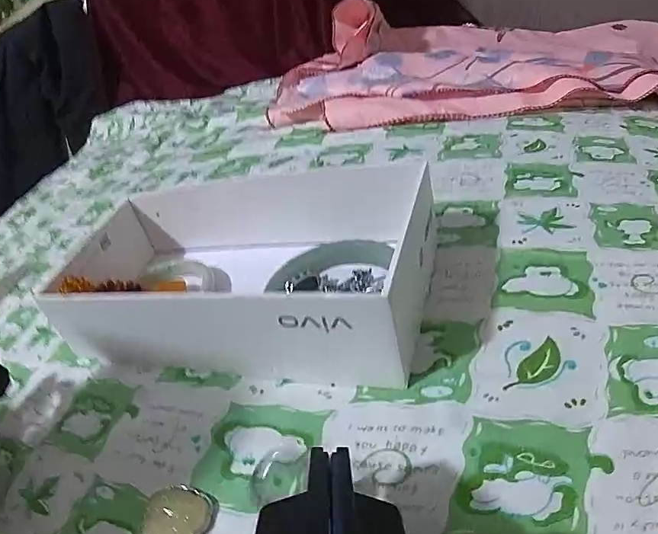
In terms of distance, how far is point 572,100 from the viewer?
338mm

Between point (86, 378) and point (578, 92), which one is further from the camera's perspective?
point (578, 92)

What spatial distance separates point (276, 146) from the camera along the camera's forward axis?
39.6cm

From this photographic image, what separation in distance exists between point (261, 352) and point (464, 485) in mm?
91

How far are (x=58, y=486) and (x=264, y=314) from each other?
0.121m

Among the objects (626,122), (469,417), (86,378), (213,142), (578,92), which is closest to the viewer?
(469,417)

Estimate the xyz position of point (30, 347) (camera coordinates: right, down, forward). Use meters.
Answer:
(-0.192, 0.044, 0.255)

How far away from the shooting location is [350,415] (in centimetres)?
16.2

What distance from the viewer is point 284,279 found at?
226 millimetres

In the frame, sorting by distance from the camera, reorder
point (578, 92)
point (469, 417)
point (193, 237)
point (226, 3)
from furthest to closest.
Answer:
point (226, 3) > point (578, 92) > point (193, 237) > point (469, 417)

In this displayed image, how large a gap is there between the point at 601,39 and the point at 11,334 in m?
0.742

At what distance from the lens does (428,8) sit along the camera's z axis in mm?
639

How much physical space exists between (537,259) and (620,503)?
0.397ft

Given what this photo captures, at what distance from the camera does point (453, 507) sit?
12.3 centimetres

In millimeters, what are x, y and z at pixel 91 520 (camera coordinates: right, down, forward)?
(-94, 95, 145)

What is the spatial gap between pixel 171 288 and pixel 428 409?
15.6 cm

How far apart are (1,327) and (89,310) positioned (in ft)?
0.532

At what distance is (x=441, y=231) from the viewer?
240 millimetres

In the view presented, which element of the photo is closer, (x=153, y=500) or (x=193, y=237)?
(x=153, y=500)

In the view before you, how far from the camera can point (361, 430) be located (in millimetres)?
155

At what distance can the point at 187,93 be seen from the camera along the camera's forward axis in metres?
0.668

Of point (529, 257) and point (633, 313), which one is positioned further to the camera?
point (529, 257)

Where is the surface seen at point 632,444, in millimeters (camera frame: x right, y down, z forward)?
(99, 53, 120)
